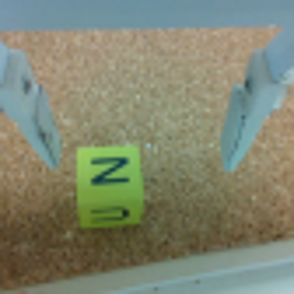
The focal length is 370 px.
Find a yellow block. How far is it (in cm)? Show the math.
Position in the image: (110, 190)
Opposite edges: (110, 148), (110, 225)
Span in pixels = 225 - 148 = 77 px
Actual span ~ 4.4 cm
Distance = focal length * actual span / span in pixels = 370 * 4.4 / 77 = 21.1 cm
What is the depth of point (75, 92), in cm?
27.0
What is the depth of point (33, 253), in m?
0.21
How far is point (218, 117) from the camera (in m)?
0.27
